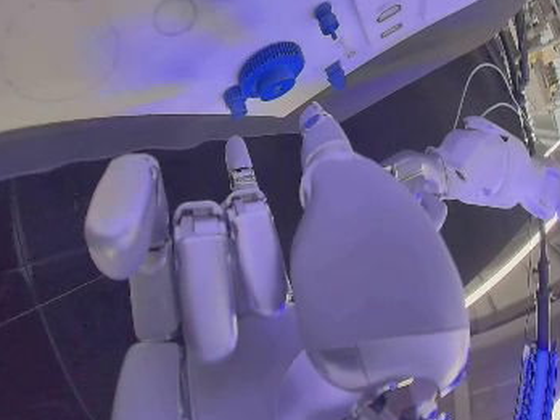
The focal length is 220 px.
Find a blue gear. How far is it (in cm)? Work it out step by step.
Position in the image: (272, 71)
Edges: (240, 84), (303, 59)
Size in pixels = √((303 - 240)² + (84 - 59)²) = 68 px
Physical size ≈ 5.5 cm
Distance from the camera = focal length · physical size / size in pixels = 220 · 5.5 / 68 = 17.8 cm
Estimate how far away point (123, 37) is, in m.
0.078
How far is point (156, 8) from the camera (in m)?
0.077
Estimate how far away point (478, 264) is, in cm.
105.6
